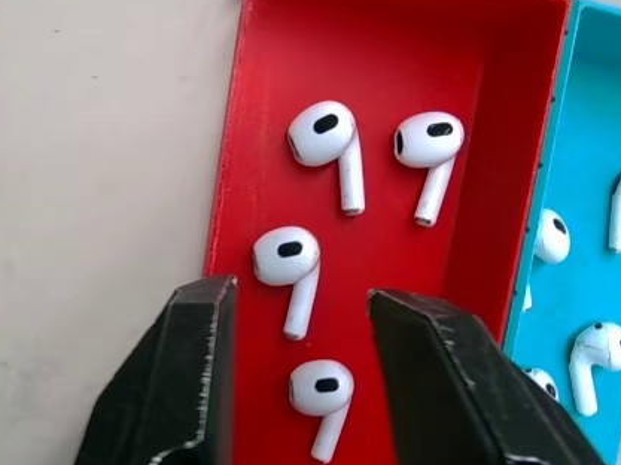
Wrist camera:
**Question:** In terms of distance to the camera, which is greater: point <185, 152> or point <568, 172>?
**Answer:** point <568, 172>

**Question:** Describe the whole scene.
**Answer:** A red tray and a blue tray sit side by side on a pale surface, and both hold white earbuds with black oval patches. Two dark gripper fingers reach in from the bottom of the view, on either side of part of the red tray.

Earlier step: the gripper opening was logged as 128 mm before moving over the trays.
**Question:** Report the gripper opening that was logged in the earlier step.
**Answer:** The gripper opening was logged as 128 mm.

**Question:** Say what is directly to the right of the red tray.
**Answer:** A blue tray is directly to the right of the red tray.

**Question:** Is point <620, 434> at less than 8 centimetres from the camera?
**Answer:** no

